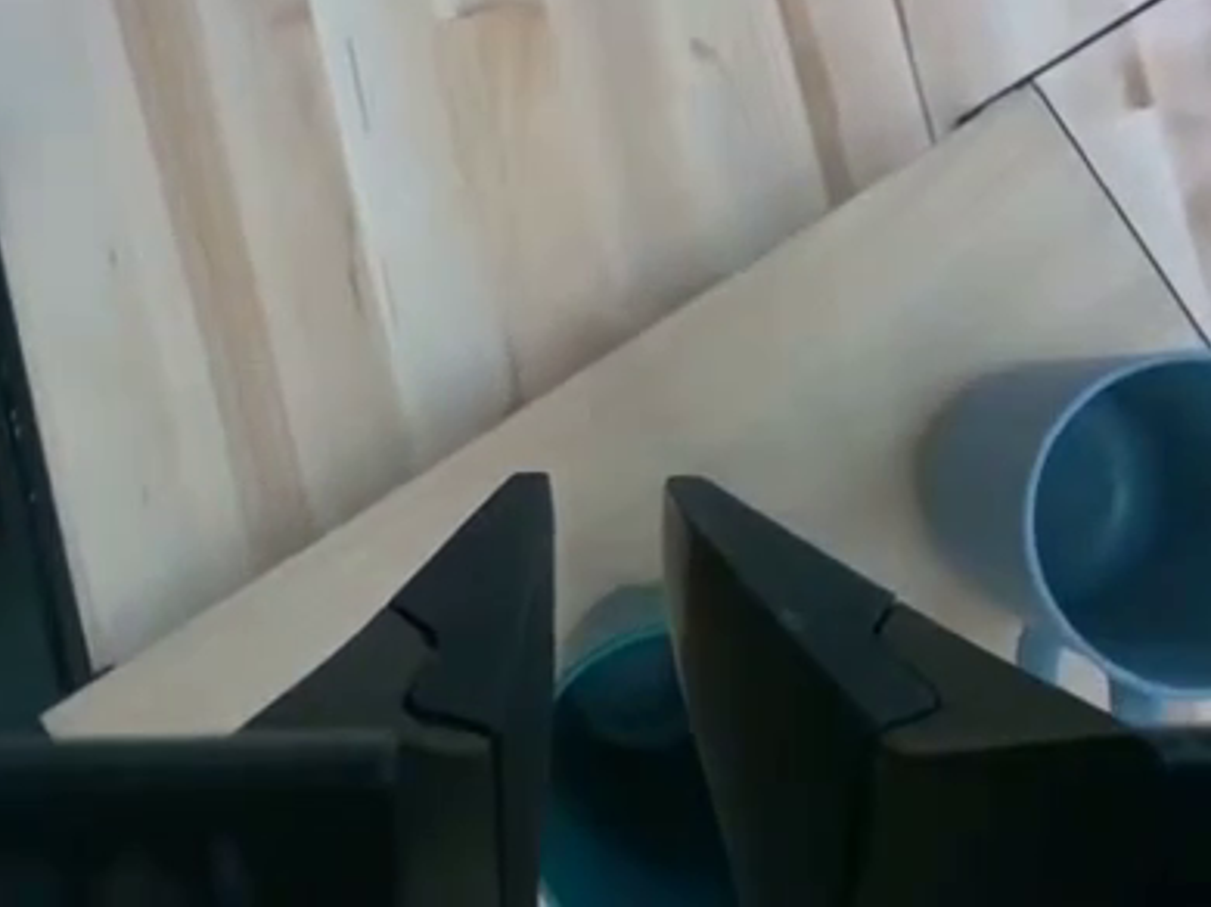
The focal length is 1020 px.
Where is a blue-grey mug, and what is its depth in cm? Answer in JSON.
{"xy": [1144, 489], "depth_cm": 31.9}
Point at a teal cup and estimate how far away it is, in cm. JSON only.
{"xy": [607, 762], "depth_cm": 33.1}
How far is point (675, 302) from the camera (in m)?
0.39
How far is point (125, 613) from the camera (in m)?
0.39
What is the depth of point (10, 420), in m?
0.39
